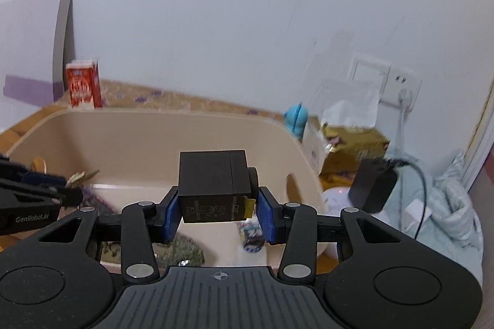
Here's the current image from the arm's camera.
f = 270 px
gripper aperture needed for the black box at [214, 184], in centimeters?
4.0 centimeters

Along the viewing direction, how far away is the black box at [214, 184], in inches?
5.1 inches

